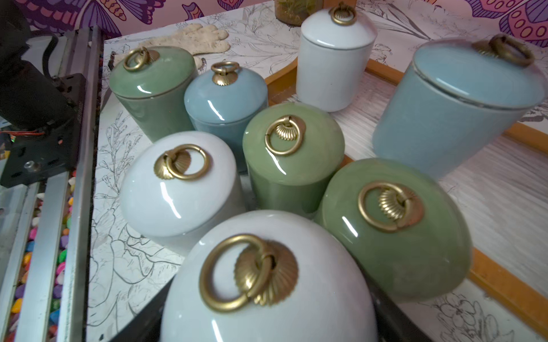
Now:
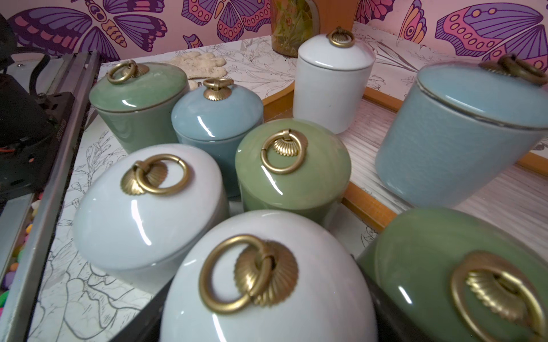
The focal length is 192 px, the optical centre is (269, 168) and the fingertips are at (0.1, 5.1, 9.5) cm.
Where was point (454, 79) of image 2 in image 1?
[446, 61]
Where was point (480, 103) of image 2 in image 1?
[465, 86]
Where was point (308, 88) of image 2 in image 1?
[310, 67]
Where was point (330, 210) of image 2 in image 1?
[328, 185]
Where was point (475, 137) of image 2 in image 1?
[458, 116]
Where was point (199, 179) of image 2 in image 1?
[217, 165]
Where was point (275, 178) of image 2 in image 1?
[278, 159]
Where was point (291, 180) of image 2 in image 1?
[292, 160]
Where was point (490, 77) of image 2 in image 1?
[479, 58]
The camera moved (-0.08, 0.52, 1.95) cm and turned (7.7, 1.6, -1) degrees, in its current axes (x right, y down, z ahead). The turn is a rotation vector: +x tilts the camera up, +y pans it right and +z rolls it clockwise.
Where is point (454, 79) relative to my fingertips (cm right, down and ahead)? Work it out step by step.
In image 1: (446, 61)
Lens distortion: small
With the camera's turn undone = (446, 61) rotated by (-7.7, -1.6, 1) degrees = (428, 97)
Parallax in x = 428 - 454 = -26 px
Pixels from centre = 428 - 269 = 159 px
Depth = (focal length · move right - pixels from centre · move ahead) / parallax = (192 · (-0.08) - 159 · 1.95) / (-26) = (-15.36 - 310.05) / (-26) = -325.41 / (-26) = 12.5 cm
Right of the camera ≈ 12.1 cm
Down from the camera ≈ -5.4 cm
From the fingertips = (right, down, depth) - fingertips = (12.1, -5.4, 12.5) - (0.1, 5.1, 9.5) = (12.0, -10.5, 3.0) cm
Would the fingertips close on that exact spot? no
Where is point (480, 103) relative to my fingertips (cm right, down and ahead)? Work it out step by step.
In image 1: (465, 86)
Lens distortion: small
With the camera's turn undone = (465, 86) rotated by (-7.7, -1.6, 1) degrees = (447, 120)
Parallax in x = 447 - 480 = -33 px
Pixels from centre = 447 - 269 = 178 px
Depth = (focal length · move right - pixels from centre · move ahead) / parallax = (192 · (-0.08) - 178 · 1.95) / (-33) = (-15.36 - 347.1) / (-33) = -362.46 / (-33) = 11.0 cm
Right of the camera ≈ 12.1 cm
Down from the camera ≈ -3.4 cm
From the fingertips = (right, down, depth) - fingertips = (12.1, -3.4, 11.0) - (0.1, 5.1, 9.5) = (12.0, -8.5, 1.5) cm
Would the fingertips close on that exact spot? no
